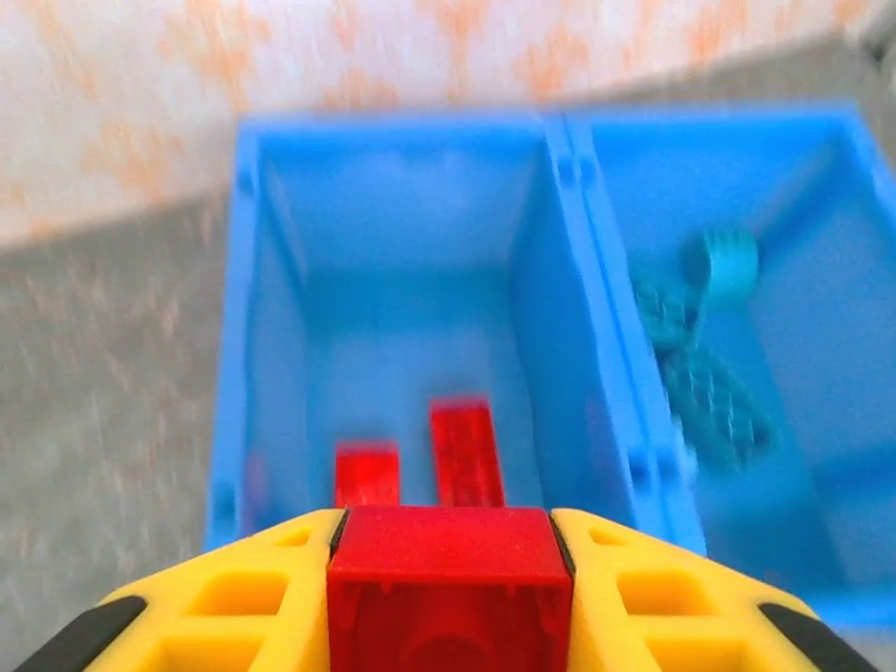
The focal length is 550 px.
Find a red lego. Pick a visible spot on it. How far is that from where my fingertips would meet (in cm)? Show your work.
Where the fingertips would meet: pixel (448, 541), depth ~ 9.4 cm
Red lego: pixel (451, 573), depth ~ 6.5 cm
Ahead = object depth - fingertip depth = 6.5 - 9.4 = -2.9 cm
Right of the fingertips ~ 0.0 cm
Down from the fingertips ~ -0.7 cm
Distance = sqrt(ahead**2 + right**2 + down**2) = sqrt((-2.9)**2 + 0.0**2 + (-0.7)**2) = 3.0 cm
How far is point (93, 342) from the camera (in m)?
0.319
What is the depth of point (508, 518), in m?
0.077
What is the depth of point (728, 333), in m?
0.339
